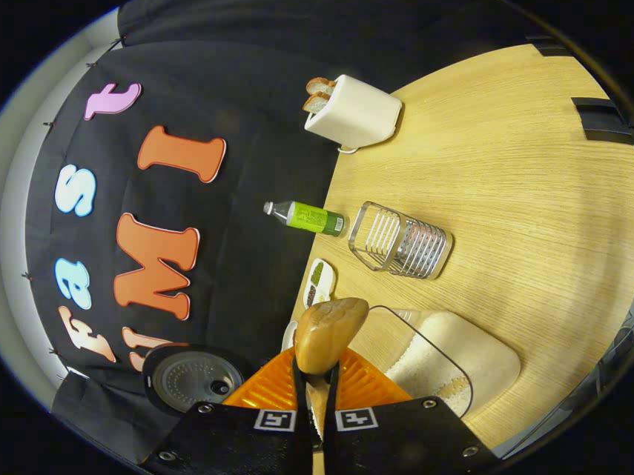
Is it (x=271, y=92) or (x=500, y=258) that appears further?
(x=271, y=92)

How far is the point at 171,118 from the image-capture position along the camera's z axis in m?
0.59

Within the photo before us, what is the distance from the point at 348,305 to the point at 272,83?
2.869 feet

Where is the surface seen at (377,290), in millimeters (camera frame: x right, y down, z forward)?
(115, 114, 426)

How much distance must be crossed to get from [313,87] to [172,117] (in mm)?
525

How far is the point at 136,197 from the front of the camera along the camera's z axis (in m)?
0.60

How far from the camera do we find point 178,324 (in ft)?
2.34

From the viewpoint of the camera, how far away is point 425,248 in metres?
0.27

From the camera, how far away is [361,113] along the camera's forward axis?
392 millimetres

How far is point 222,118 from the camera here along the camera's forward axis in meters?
0.65

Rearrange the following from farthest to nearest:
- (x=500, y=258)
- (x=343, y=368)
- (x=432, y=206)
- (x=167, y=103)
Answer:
(x=167, y=103), (x=432, y=206), (x=500, y=258), (x=343, y=368)

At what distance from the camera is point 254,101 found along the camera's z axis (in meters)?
0.67

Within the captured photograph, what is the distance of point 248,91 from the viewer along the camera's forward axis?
64.9cm

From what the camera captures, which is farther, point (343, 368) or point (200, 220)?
point (200, 220)

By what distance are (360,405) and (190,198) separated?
2.508 ft

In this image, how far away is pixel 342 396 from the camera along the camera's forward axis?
3.13 inches

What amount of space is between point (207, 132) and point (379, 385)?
827 mm

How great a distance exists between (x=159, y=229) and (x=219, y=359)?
0.51 meters

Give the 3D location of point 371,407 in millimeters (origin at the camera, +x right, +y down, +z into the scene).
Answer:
(21, 71, 64)

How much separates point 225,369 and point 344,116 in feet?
2.04

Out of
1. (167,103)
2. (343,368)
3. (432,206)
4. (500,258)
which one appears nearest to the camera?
(343,368)

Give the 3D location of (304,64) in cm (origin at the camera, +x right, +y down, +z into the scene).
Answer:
(-4.2, -74.1, 66.3)

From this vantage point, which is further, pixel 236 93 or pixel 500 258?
pixel 236 93
